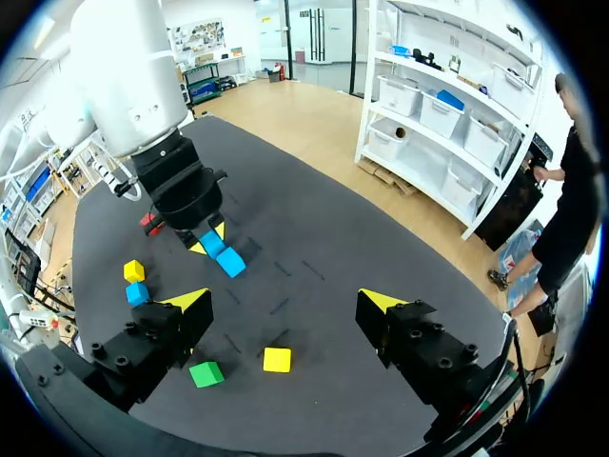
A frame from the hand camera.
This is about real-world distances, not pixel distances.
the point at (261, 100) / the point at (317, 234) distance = 295.1cm
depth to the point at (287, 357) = 19.6cm
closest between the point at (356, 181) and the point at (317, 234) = the point at (317, 234)
